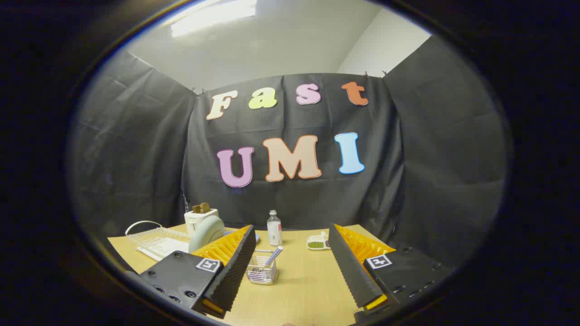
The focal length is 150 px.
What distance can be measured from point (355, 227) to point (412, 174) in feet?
1.81

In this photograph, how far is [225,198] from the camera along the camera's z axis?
978 mm

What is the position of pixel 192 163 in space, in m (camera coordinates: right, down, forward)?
(-0.817, -0.051, 0.989)

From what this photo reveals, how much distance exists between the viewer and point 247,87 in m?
1.09

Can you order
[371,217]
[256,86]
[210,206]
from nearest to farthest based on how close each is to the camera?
[371,217] → [210,206] → [256,86]

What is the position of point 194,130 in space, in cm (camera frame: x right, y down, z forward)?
(-85.9, -37.8, 103.1)

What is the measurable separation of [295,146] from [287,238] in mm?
646

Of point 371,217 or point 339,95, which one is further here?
point 339,95

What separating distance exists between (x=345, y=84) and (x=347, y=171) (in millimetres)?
852

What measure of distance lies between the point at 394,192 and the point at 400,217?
0.766ft

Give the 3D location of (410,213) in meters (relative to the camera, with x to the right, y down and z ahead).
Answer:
(0.759, 0.336, 0.708)

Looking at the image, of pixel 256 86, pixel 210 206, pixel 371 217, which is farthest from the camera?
pixel 256 86

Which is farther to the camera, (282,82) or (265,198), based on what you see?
(282,82)

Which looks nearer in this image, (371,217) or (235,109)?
(371,217)

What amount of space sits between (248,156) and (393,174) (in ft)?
3.27

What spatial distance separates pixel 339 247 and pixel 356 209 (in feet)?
2.71

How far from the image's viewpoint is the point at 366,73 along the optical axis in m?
1.09

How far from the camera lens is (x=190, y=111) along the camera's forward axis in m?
1.04

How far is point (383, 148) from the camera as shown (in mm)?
856

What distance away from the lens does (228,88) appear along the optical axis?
1108 mm

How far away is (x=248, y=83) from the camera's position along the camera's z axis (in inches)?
43.23

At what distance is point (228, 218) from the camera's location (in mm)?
957

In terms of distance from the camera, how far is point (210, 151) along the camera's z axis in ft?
3.35
